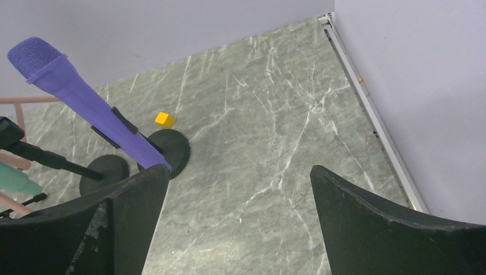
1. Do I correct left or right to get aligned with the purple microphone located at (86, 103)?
left
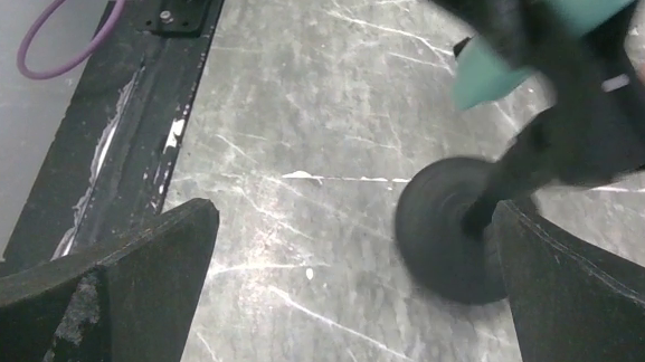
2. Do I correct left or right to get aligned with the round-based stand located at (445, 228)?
right
